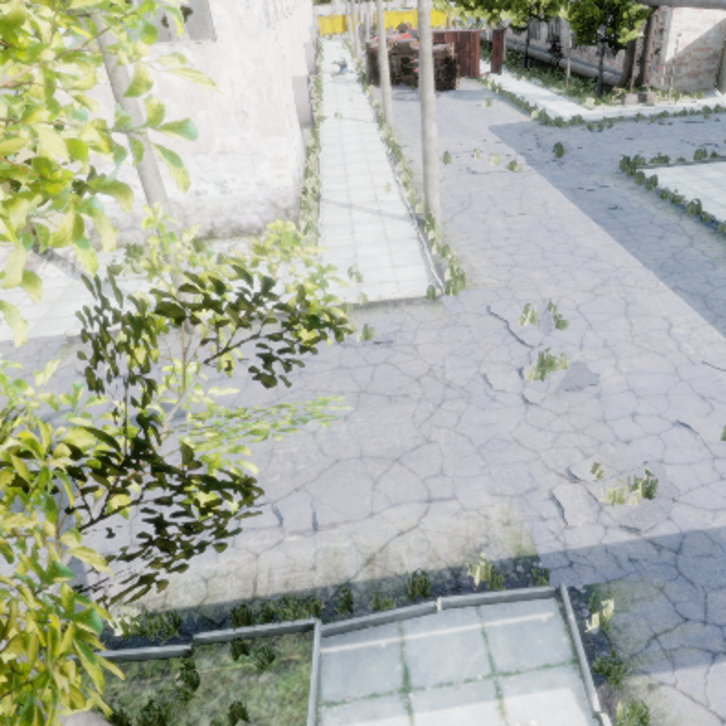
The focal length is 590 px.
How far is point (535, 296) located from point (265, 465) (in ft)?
26.1

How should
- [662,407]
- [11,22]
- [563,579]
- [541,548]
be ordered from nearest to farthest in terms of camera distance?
[11,22] → [563,579] → [541,548] → [662,407]

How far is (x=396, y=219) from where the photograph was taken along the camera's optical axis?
20.0 metres

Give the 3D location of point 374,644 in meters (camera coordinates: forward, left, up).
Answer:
(6.95, -0.15, -3.41)

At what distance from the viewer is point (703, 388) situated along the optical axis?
10.4 meters

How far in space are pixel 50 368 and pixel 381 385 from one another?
7.67 metres

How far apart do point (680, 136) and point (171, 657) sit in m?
29.0

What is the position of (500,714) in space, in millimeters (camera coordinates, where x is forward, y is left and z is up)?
(6024, -1499, -3805)

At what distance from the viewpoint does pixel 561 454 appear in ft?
30.6

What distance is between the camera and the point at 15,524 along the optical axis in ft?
8.24

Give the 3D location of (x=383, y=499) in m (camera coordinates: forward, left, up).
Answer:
(9.01, -0.34, -2.12)

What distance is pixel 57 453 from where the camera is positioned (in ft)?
8.41

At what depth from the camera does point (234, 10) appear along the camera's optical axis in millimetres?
16687

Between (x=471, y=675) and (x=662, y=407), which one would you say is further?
(x=662, y=407)

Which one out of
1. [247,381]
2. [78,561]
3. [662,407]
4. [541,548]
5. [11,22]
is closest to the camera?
[11,22]

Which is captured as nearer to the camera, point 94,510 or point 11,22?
point 11,22

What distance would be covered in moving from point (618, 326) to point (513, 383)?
3.31 meters

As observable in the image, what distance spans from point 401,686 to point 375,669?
370mm

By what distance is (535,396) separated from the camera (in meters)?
10.7

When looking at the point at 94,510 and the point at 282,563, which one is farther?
the point at 282,563

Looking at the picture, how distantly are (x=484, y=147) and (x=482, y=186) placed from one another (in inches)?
232

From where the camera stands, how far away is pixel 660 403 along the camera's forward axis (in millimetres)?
10145

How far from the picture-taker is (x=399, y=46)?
142ft
